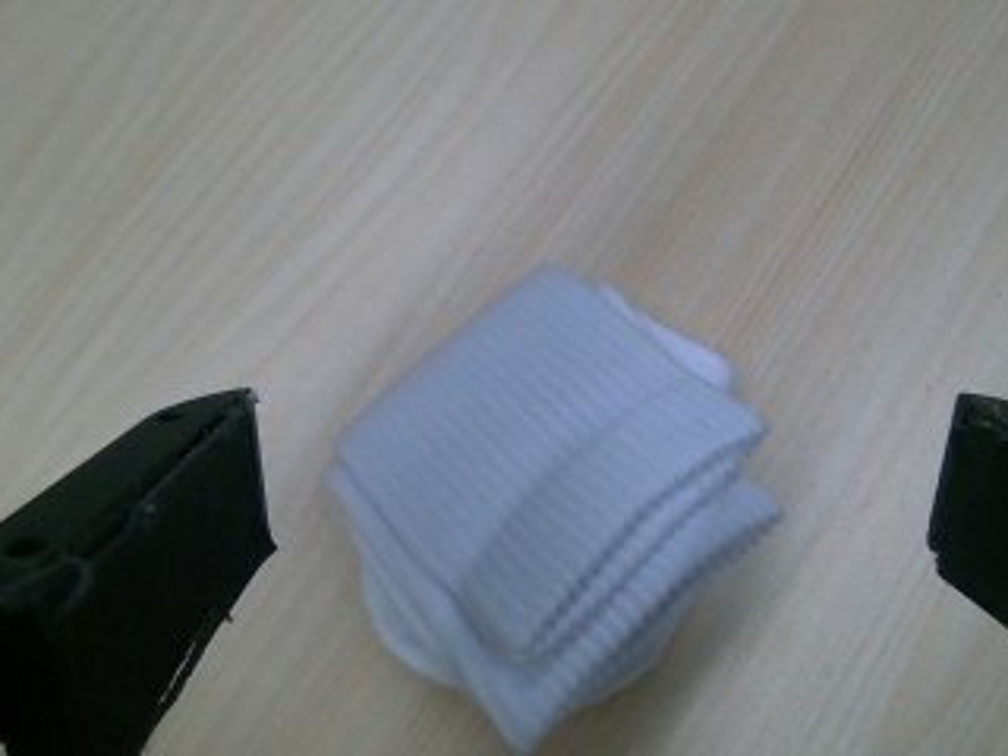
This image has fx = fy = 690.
**What's the minimum gripper opening that fits around the white ribbed knit cloth seen at x=552, y=505 in cm? Digits only.**
10.4

**What is the depth value of the white ribbed knit cloth seen at x=552, y=505 in cm? Digits only.**
14.0

